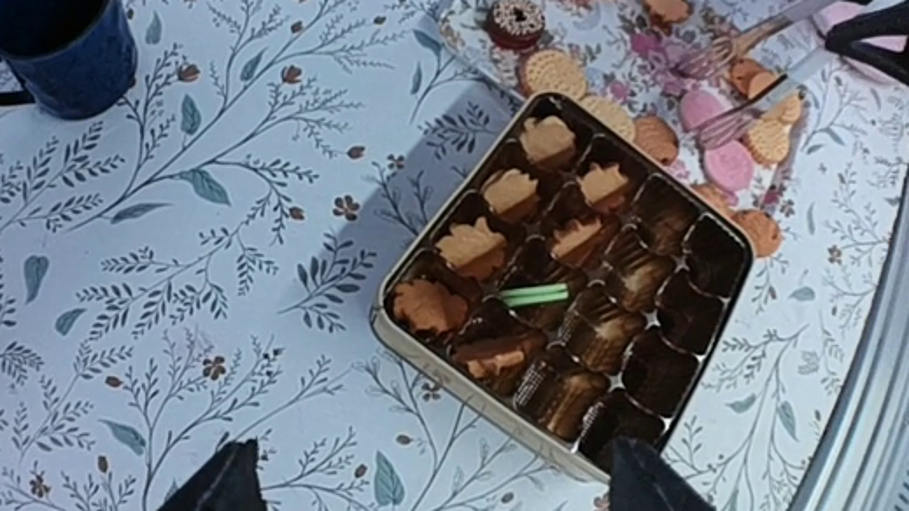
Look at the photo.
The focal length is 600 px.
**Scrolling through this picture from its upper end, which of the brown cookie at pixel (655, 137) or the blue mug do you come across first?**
The blue mug

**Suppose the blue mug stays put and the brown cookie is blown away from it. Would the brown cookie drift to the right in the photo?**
Yes

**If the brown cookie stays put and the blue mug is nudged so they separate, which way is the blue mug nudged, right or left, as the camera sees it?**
Left

